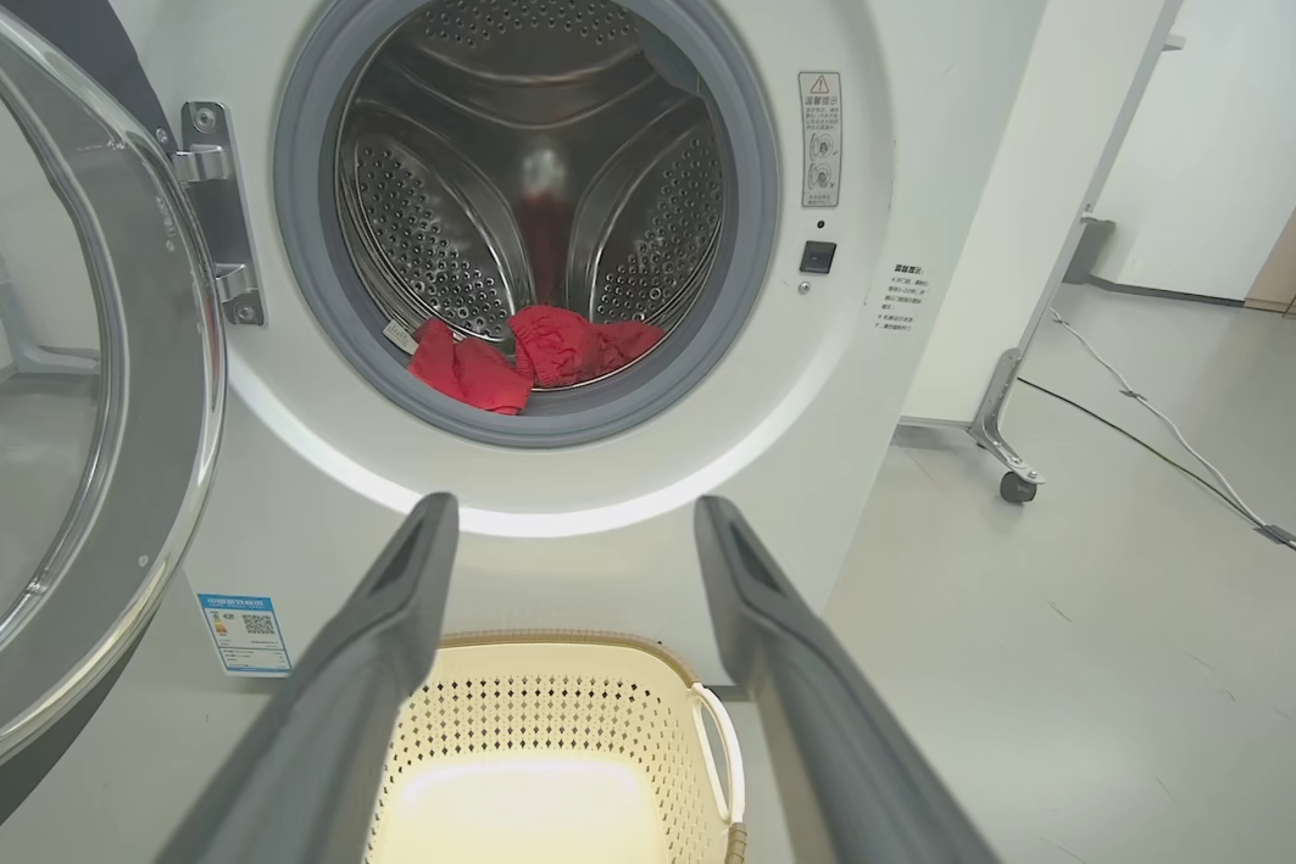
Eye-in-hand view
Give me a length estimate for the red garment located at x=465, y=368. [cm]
Roughly 9.4 cm at its longest.
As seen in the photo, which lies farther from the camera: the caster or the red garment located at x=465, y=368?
That would be the caster.
